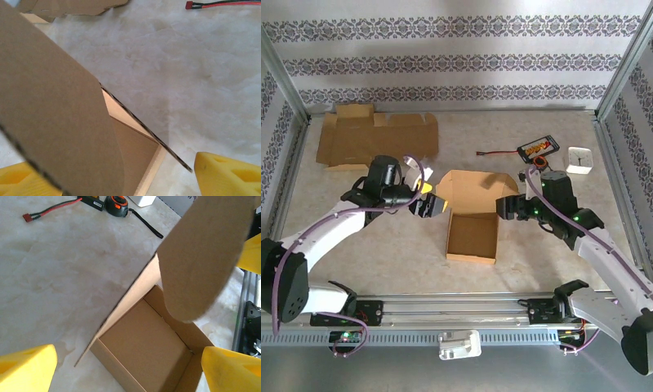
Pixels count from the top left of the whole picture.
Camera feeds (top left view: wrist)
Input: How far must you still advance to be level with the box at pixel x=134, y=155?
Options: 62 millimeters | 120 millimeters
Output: 120 millimeters
